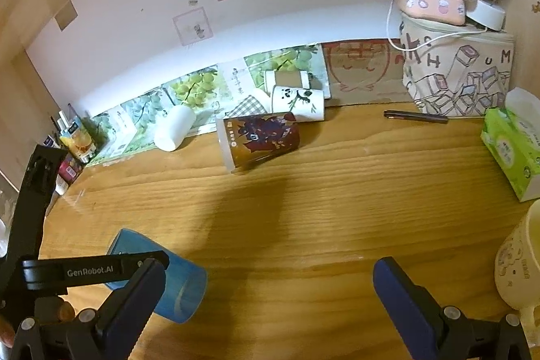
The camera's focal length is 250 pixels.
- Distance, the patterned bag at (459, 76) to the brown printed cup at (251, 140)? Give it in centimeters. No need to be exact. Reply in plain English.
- The patterned bag at (459, 76) and the brown printed cup at (251, 140) sit about 35 centimeters from each other.
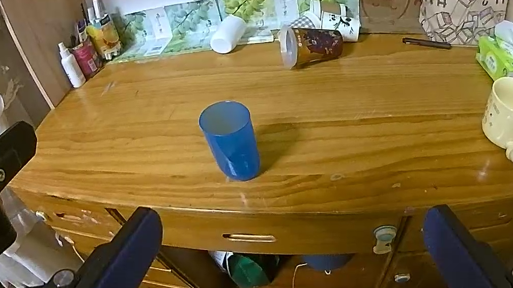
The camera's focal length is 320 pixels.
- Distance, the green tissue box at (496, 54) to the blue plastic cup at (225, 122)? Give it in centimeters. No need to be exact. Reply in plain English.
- The green tissue box at (496, 54) and the blue plastic cup at (225, 122) sit about 51 centimeters from each other.
